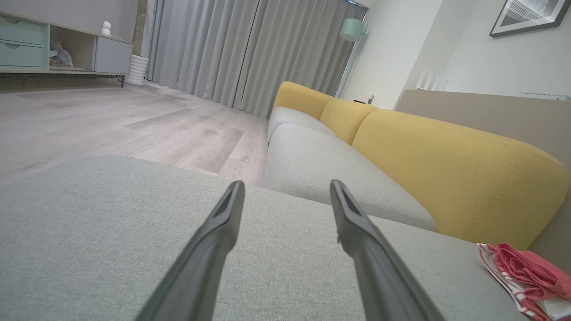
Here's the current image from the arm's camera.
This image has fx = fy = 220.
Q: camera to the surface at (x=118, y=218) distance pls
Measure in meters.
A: 0.249 m
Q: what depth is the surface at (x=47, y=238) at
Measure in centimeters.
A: 19.8 cm
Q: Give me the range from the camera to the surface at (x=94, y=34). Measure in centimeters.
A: 179.6 cm
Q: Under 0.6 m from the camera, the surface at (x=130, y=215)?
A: yes
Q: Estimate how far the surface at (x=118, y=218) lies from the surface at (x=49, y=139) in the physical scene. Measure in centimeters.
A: 122.7 cm
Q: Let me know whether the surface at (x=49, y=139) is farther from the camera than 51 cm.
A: yes
